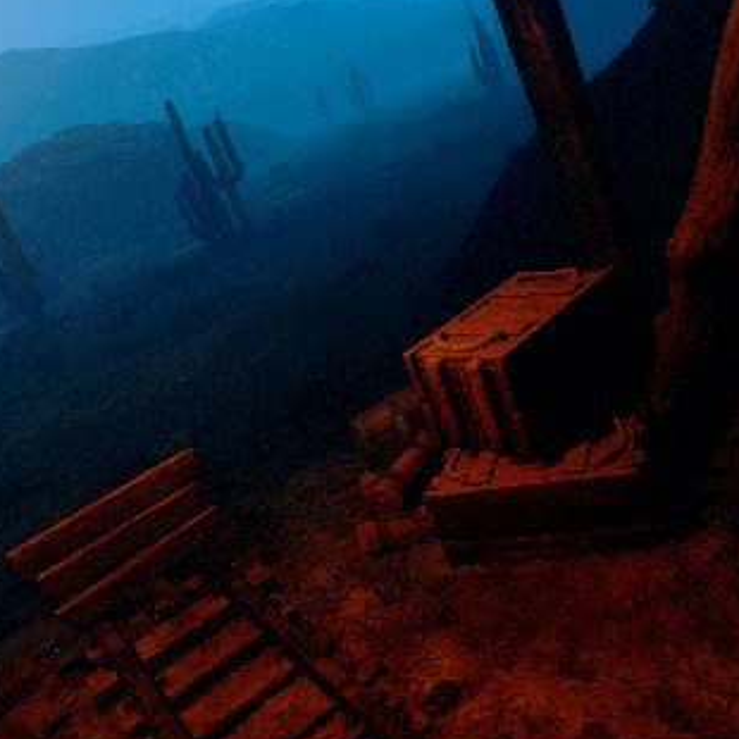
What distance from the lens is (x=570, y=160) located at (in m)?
4.03

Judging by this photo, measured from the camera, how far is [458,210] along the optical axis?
1450 centimetres

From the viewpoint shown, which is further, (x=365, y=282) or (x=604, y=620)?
(x=365, y=282)

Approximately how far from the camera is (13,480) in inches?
375

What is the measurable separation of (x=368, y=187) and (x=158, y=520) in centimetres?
1866

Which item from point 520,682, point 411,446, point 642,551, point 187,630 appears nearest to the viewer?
point 520,682

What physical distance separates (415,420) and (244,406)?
4140 millimetres

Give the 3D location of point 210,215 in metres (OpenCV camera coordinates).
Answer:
(-4.27, -4.05, 20.85)

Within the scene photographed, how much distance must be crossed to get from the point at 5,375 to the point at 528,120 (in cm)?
1548

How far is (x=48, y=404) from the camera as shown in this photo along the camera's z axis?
1254 centimetres

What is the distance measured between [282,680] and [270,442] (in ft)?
13.5

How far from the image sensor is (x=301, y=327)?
11225 mm

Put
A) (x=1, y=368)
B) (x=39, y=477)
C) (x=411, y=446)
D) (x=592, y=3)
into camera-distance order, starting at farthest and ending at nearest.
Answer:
(x=592, y=3), (x=1, y=368), (x=39, y=477), (x=411, y=446)

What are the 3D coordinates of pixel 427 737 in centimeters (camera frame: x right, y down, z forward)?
(24, 155, 309)

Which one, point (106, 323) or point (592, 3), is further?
point (592, 3)

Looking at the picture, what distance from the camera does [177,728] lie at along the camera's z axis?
3.42 metres

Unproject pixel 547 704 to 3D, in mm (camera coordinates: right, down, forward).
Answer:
(722, 1370, 3011)

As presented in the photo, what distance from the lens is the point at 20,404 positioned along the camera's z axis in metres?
13.2

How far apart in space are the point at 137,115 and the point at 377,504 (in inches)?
3159

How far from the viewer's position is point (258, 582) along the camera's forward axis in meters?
4.47

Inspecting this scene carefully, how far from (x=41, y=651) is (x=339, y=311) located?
627 centimetres

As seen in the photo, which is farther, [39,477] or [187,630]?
[39,477]

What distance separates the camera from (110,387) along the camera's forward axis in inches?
475
